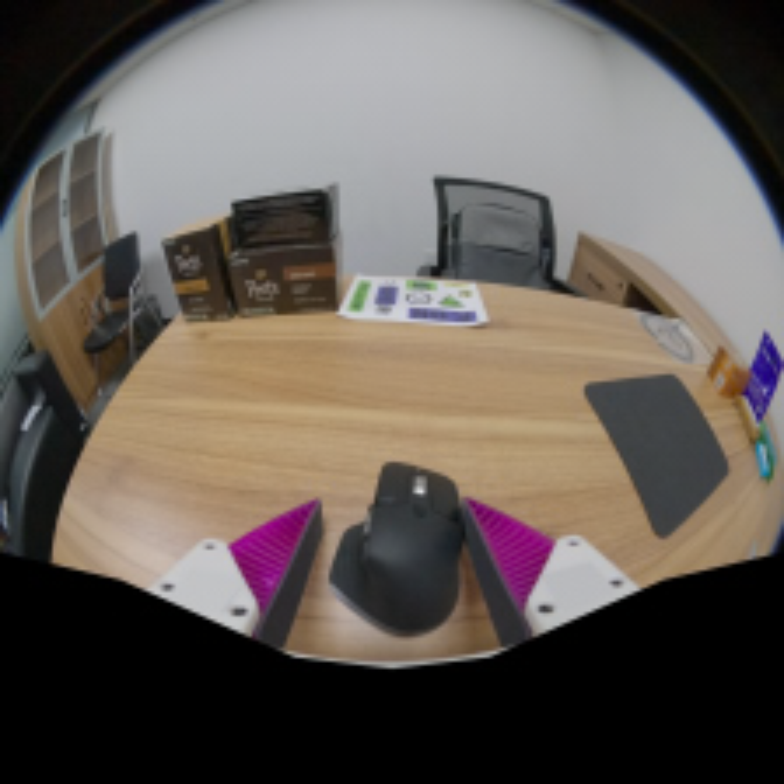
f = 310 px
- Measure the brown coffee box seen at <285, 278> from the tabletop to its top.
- 9.3 cm
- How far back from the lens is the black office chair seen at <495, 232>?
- 76.1 cm
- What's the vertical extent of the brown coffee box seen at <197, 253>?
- 14.7 cm
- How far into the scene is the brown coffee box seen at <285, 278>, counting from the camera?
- 36.2 cm
